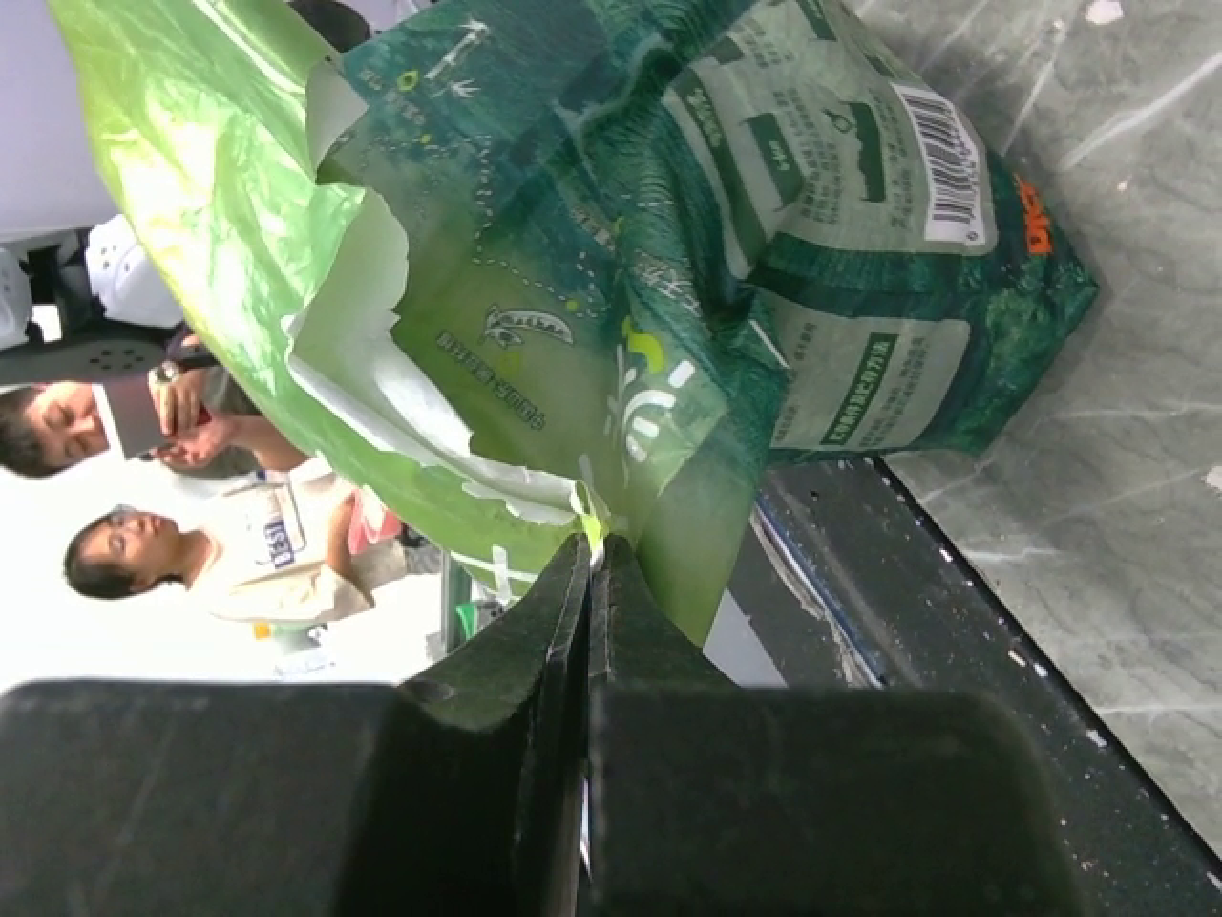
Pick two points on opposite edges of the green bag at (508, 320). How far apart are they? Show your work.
Real size ~ 20.0 cm
Endpoints: (193, 320), (1075, 320)
Apparent size = 1075 - 193 = 882 px
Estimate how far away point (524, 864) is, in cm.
6.4
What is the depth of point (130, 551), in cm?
156.8
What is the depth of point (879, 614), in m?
0.266
